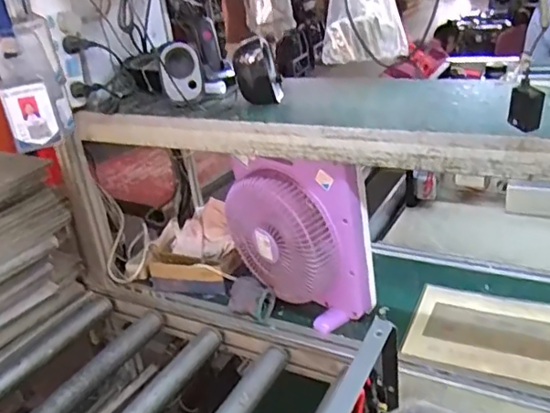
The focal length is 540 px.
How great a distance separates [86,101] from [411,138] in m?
0.670

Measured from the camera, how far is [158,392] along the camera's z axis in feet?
3.068

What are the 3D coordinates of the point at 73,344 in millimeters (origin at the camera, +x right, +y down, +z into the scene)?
(-436, 298, 1173)

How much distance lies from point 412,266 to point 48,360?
787mm

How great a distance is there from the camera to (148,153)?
6.709 feet

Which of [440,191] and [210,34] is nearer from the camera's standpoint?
[210,34]

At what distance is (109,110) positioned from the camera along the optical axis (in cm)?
105.6

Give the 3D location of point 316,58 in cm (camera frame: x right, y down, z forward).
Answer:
(8.8, -31.3, 114.8)

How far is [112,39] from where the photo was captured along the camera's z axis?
1.095 m

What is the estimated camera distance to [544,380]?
0.841 m

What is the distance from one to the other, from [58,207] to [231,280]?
1.375 feet

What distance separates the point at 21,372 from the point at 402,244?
2.815 ft

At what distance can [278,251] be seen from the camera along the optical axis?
3.257ft

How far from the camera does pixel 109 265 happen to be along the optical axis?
4.097ft

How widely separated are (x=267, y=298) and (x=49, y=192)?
0.536 m

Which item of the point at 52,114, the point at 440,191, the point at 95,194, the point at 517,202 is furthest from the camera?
the point at 440,191

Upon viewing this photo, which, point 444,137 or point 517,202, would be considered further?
point 517,202

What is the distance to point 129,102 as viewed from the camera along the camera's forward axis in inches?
42.82

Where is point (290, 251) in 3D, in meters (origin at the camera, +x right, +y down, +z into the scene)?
(0.028, 0.080, 0.963)

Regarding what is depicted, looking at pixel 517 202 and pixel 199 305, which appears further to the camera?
pixel 517 202

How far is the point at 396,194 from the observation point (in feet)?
5.095

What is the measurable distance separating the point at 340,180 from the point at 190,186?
2.262 ft

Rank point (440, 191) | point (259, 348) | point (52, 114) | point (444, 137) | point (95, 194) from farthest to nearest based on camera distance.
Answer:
point (440, 191) → point (95, 194) → point (259, 348) → point (52, 114) → point (444, 137)
